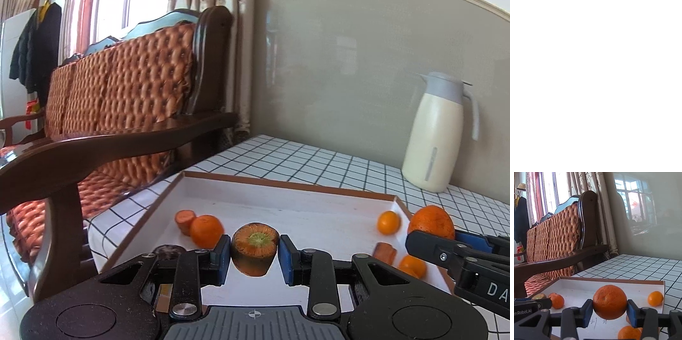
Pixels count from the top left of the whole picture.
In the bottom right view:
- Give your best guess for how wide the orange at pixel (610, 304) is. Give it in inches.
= 1.4
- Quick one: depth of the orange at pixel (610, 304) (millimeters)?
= 130
